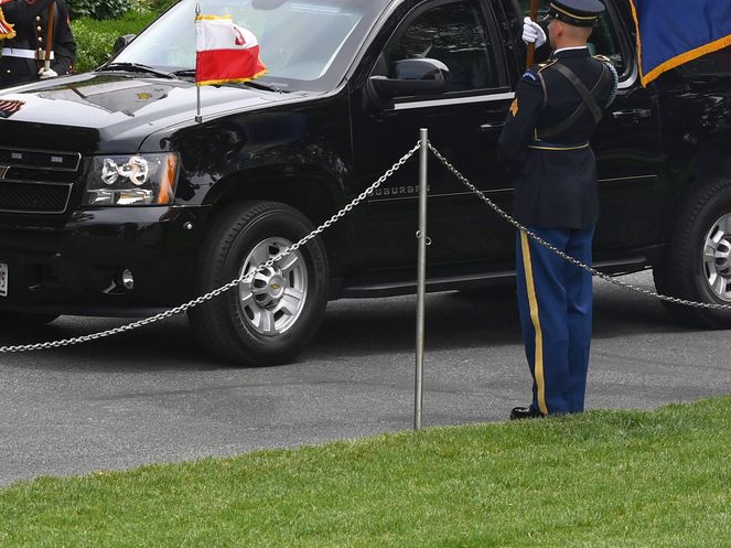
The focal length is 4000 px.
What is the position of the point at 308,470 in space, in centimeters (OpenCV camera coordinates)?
(-22, 75, 1525)

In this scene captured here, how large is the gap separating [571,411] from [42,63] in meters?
9.74

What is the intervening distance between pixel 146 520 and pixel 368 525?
0.77 meters

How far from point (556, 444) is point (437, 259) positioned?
5030 mm

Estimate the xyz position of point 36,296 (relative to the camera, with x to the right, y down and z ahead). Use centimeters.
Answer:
(-163, 11, 1979)

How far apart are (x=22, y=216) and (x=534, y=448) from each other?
4531 millimetres

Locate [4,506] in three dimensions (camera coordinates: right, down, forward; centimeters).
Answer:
(-126, 81, 1397)

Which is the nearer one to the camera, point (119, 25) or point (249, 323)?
point (249, 323)

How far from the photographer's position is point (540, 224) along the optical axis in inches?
692

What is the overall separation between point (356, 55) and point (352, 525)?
7.56m

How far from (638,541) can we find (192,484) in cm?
229

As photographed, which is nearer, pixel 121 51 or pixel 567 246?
pixel 567 246

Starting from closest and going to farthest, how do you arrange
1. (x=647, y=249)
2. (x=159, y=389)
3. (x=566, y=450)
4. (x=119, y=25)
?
(x=566, y=450) < (x=159, y=389) < (x=647, y=249) < (x=119, y=25)

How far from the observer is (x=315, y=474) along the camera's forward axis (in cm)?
1509

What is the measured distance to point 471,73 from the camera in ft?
71.0

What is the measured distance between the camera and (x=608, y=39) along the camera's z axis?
2301 centimetres

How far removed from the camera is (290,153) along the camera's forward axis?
2013 cm

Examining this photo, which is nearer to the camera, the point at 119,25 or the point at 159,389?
the point at 159,389

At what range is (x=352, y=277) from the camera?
20928 millimetres

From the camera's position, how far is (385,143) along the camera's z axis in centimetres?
2079

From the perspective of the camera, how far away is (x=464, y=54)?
21.7 metres

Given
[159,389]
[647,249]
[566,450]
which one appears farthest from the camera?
[647,249]

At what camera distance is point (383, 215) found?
820 inches
